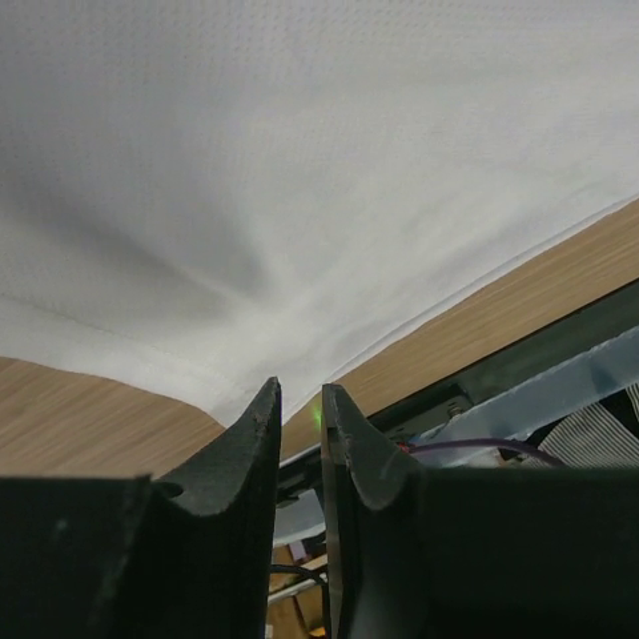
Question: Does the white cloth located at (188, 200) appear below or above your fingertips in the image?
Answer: Above

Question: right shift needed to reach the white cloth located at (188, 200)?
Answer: No

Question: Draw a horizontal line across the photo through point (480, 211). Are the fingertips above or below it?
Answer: Below

